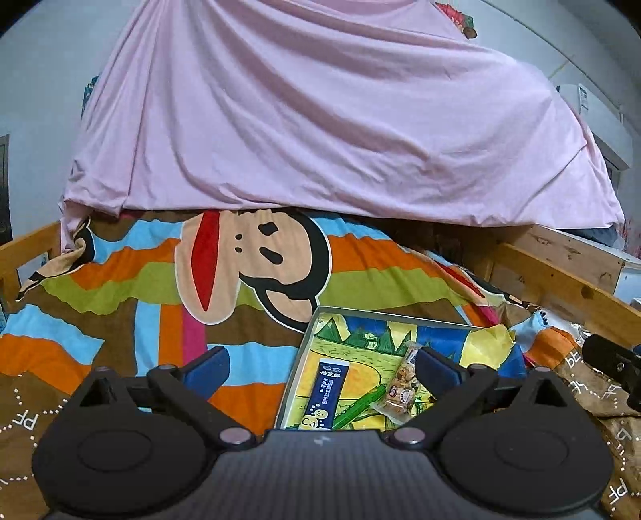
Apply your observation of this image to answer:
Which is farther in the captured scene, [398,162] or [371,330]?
[398,162]

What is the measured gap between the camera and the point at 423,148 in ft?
1.866

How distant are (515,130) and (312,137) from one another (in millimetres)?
494

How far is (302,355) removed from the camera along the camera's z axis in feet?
1.419

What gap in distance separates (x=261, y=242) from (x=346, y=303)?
7.74 inches

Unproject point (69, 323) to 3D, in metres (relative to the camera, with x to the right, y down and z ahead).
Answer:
(-0.401, 0.072, 0.338)

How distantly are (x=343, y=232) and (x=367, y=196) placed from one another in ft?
0.316

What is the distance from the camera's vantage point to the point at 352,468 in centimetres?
5.0

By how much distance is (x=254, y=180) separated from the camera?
2.014 feet

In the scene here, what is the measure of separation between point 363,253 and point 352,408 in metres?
0.316

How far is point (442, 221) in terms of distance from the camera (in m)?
0.626

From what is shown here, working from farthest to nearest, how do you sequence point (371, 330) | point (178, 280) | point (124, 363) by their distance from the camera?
point (371, 330) → point (178, 280) → point (124, 363)

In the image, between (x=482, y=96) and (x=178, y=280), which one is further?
(x=482, y=96)

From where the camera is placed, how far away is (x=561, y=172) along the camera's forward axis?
1.781 ft

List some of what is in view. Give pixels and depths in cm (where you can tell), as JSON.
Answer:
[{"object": "green wrapper", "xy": [359, 404], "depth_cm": 36.7}, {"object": "tray", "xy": [299, 360], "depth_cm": 41.8}, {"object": "dark blue stick packet", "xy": [325, 394], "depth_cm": 37.8}, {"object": "striped monkey-print bedspread", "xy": [132, 288], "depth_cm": 41.7}, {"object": "clear nut-bar packet", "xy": [401, 386]}]

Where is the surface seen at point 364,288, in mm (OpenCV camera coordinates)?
(76, 19, 540)

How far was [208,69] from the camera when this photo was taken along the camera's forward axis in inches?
24.12

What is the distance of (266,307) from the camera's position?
0.476 meters
